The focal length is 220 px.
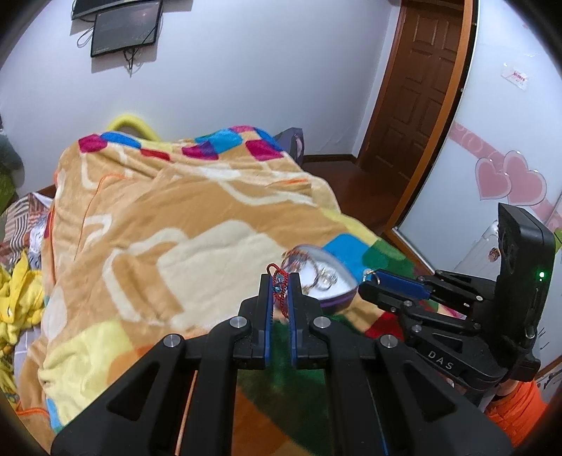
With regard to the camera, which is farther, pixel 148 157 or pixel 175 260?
pixel 148 157

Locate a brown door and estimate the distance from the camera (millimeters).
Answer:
(415,88), 1295 millimeters

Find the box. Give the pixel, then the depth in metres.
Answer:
(328, 270), 0.275 metres

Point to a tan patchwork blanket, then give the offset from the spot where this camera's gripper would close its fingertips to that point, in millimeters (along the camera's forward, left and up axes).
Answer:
[176, 228], offset (162, 155, 32)

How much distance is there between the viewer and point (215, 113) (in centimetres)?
123.7

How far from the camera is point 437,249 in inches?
39.56

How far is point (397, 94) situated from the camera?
1479 mm

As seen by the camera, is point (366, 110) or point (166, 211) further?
point (366, 110)

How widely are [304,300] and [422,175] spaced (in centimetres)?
120.2

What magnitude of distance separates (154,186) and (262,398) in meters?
0.367

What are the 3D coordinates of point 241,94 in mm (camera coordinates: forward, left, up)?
(1226, 269, 877)

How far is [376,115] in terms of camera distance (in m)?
1.757

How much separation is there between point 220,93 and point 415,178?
1285 mm

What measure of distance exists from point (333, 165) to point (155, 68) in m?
1.772

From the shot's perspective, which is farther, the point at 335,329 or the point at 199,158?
the point at 199,158

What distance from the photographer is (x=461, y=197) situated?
32.17 inches

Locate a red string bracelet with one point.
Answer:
(278,286)

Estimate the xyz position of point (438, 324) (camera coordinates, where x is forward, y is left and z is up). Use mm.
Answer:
(107, -107, -67)

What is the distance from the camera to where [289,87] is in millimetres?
1348

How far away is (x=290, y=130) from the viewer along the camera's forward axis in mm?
1427

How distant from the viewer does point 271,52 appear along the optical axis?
1086mm
